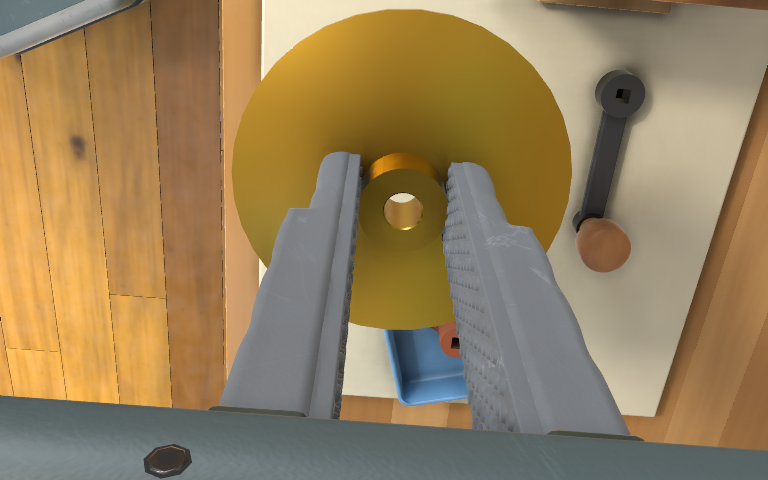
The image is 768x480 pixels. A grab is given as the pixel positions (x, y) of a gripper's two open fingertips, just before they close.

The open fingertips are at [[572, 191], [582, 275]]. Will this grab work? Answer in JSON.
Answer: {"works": true}

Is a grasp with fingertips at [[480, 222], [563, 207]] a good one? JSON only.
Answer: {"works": false, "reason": "finger_hits_object"}

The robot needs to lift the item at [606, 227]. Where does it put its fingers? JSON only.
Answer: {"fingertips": [[556, 253], [631, 208]]}

